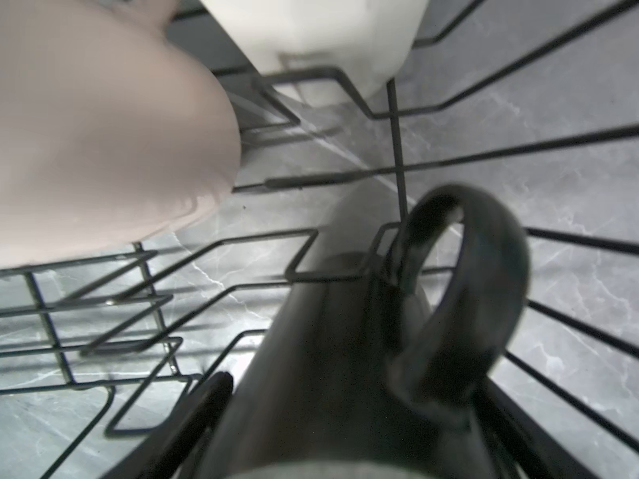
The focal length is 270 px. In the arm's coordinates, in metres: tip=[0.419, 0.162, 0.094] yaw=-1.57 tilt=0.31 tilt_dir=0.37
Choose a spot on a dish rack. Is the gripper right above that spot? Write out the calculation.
Dish rack: pixel (542, 458)
Where the gripper would land: (357, 293)
Error right in the image ≈ 0.048 m
Error up in the image ≈ 0.008 m (measured in the arm's xy plane; from this camera angle, the point appears below the landing spot)
Image right, in the arm's axes = (cos(yaw), sin(yaw)) = (cos(-1.57), sin(-1.57)) = (0.001, -1.000)
Image up, in the arm's axes = (-sin(yaw), cos(yaw)) = (1.000, 0.001)
Move = error right × image right + error up × image up = 0.048 × (0.001, -1.000) + 0.008 × (1.000, 0.001) = (0.008, -0.048) m
New position = tip + move = (0.419, 0.162) + (0.008, -0.048) = (0.427, 0.114) m
Distance to move = √(0.008² + (-0.048)²) = 0.049 m
Lined up (within 0.02 m)? 0.049 ≥ 0.02, so no
